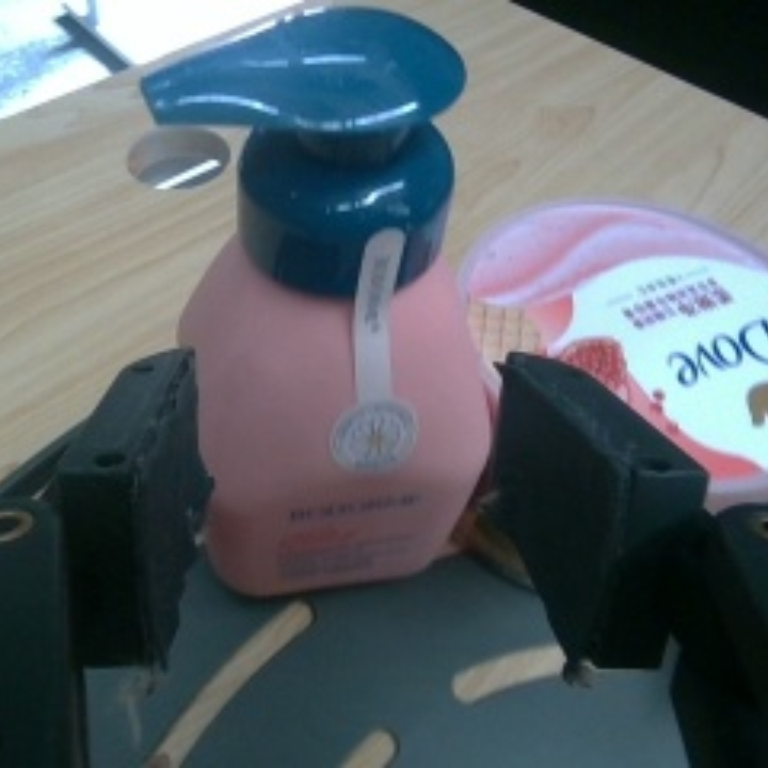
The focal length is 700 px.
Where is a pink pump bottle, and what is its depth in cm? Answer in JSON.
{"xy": [324, 328], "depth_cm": 12.6}
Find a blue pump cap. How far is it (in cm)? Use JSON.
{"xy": [344, 75], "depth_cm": 10.7}
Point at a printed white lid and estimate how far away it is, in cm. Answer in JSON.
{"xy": [651, 299], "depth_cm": 17.7}
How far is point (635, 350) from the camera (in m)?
0.168
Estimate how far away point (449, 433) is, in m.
0.143
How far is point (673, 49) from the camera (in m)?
1.120
